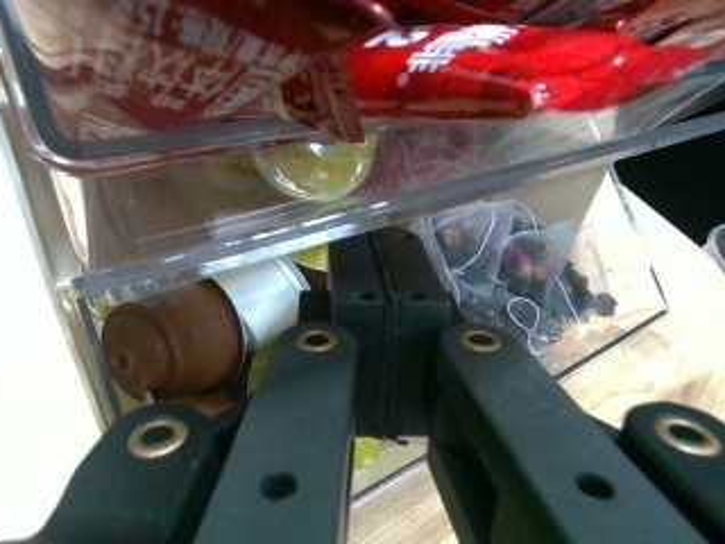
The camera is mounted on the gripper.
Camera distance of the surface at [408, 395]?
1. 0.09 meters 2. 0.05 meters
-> 1
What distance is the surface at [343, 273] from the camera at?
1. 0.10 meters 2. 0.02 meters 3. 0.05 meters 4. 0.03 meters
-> 1
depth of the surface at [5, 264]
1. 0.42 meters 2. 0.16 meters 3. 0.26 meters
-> 3
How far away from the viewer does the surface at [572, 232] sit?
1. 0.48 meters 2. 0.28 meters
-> 2
